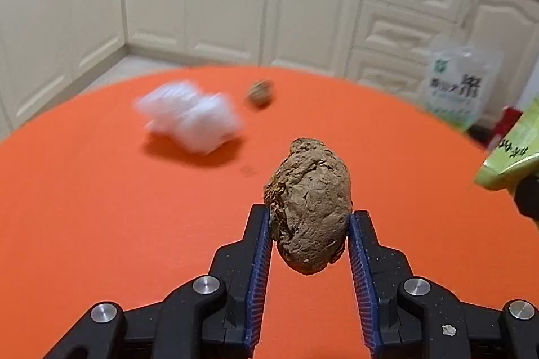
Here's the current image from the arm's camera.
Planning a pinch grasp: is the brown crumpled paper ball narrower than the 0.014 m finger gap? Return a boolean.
false
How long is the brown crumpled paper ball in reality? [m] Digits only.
0.05
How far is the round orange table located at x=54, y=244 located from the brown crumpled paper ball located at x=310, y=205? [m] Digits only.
0.21
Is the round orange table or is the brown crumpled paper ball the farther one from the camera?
round orange table
